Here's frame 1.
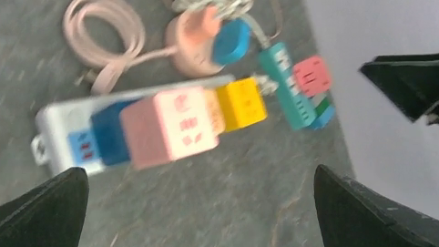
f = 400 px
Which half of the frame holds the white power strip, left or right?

Left.

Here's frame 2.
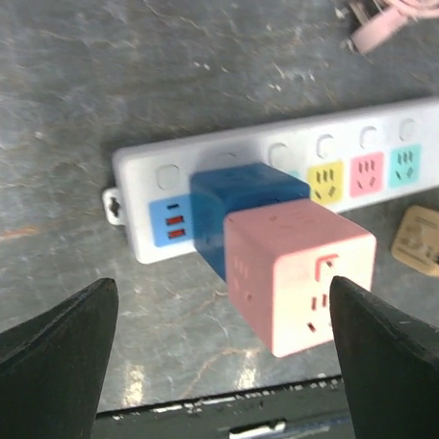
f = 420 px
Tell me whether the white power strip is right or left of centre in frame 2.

Right.

